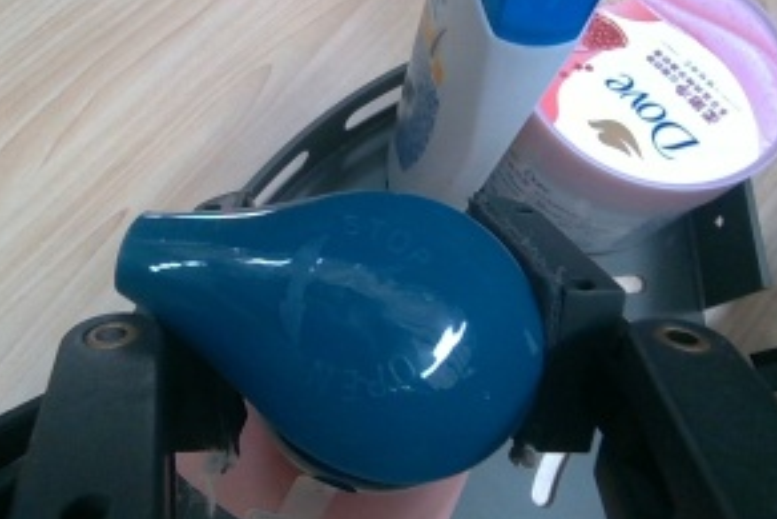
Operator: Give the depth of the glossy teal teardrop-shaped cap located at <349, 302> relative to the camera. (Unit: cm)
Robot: 7.3 centimeters.
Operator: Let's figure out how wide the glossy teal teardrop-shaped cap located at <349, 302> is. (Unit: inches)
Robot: Maybe 1.8 inches.
